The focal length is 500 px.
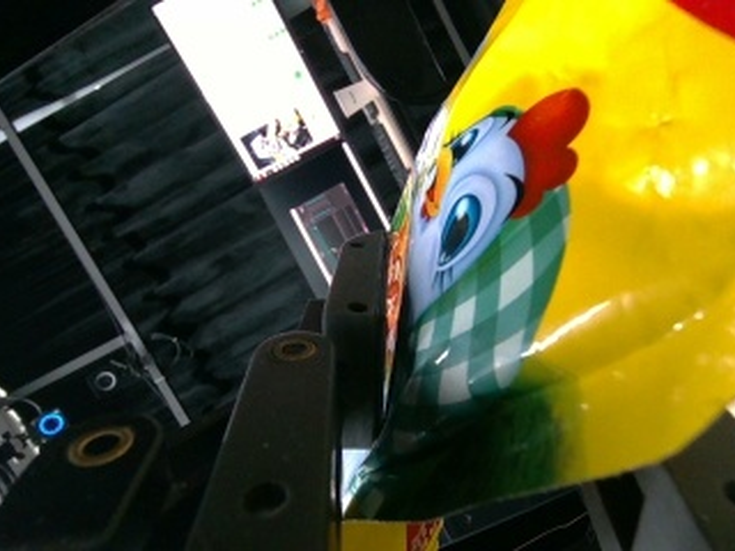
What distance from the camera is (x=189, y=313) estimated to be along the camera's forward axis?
2.827 meters

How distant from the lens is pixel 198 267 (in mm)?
2777

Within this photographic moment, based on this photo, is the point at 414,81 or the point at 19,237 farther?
the point at 19,237

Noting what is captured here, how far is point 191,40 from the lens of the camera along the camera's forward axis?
183.6 cm

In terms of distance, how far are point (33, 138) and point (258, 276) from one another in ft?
4.643

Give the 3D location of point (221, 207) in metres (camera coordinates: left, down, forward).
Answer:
(0.767, -0.361, 2.707)

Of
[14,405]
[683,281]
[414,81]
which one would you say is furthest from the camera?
[14,405]

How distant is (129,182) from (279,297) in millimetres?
1005

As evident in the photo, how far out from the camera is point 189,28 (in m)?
1.825

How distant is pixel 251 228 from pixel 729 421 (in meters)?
2.733

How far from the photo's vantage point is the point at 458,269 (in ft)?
0.241

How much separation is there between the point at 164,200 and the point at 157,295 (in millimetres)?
518

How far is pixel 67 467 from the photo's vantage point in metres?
0.063

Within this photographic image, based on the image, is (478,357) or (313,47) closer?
(478,357)

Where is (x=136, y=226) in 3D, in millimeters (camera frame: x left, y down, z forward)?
(1236, -267, 2775)

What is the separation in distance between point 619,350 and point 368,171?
1936 millimetres

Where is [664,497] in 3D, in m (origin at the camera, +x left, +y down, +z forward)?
(-0.035, 0.026, 0.056)

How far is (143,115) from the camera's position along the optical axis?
8.860 ft

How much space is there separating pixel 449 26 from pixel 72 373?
2741 millimetres

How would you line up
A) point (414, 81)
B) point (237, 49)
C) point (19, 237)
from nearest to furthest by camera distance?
1. point (414, 81)
2. point (237, 49)
3. point (19, 237)

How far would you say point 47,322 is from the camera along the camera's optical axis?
9.586ft

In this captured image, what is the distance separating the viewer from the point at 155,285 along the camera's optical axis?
110.98 inches

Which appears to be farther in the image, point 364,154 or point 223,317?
point 223,317
